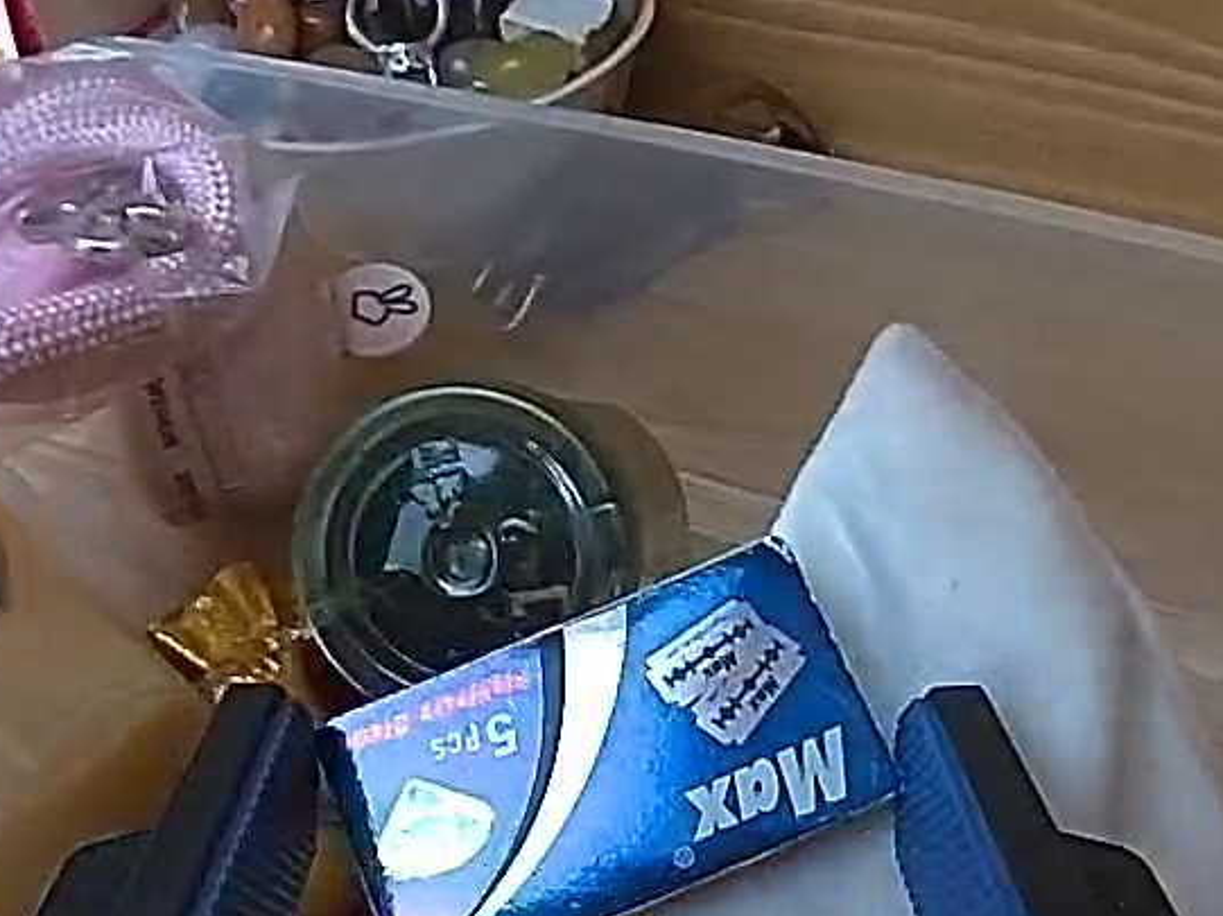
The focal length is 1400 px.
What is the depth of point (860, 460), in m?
0.121
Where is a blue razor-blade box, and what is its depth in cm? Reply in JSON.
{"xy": [620, 756], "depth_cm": 11.6}
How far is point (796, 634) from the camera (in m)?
0.118
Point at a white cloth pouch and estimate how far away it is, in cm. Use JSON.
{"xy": [1025, 593], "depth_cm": 11.4}
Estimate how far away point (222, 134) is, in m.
0.200
